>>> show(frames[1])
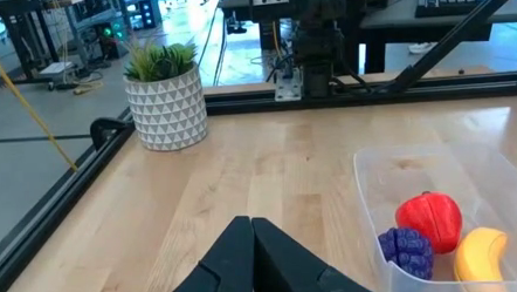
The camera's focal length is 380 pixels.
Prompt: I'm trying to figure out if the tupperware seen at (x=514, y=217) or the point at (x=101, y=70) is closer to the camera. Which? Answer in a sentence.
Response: The tupperware seen at (x=514, y=217) is closer to the camera.

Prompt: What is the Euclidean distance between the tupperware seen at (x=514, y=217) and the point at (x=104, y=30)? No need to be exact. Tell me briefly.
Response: 17 ft

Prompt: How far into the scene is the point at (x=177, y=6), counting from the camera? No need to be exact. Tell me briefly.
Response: Somewhere near 17 ft.

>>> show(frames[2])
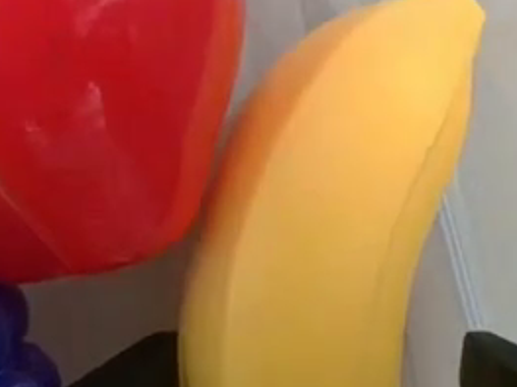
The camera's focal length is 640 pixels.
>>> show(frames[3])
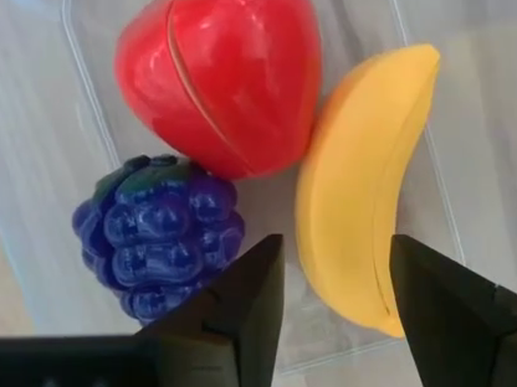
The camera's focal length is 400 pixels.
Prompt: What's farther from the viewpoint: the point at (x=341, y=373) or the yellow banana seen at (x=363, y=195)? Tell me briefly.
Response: Farther: the point at (x=341, y=373)

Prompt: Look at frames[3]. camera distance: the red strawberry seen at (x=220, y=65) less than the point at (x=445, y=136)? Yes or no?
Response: Yes.

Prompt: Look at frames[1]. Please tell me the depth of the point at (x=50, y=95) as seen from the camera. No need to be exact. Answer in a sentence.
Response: I'd estimate 12 ft.

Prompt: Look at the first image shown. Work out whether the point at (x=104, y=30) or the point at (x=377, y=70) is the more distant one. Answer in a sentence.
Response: I think the point at (x=104, y=30).

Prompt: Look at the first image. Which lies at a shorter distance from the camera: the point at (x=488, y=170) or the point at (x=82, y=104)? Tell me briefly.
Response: Looks like the point at (x=488, y=170).

